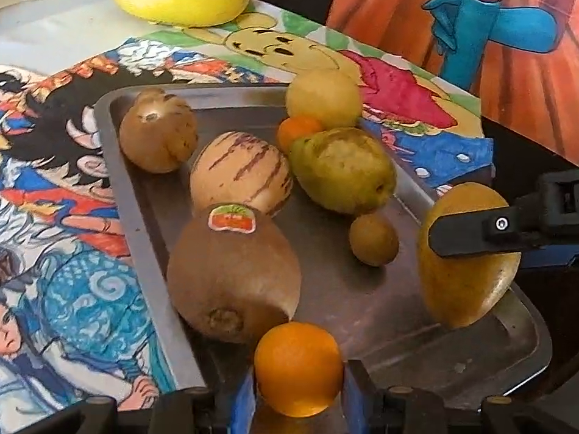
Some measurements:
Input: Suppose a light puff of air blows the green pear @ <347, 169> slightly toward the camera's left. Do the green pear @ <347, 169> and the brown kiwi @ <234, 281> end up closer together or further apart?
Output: closer together
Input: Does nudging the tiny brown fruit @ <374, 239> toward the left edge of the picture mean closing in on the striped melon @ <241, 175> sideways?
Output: yes
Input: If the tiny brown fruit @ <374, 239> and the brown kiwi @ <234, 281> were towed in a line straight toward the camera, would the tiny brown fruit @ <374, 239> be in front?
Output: no
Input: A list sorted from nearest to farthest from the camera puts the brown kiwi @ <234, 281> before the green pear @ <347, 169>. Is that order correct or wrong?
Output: correct
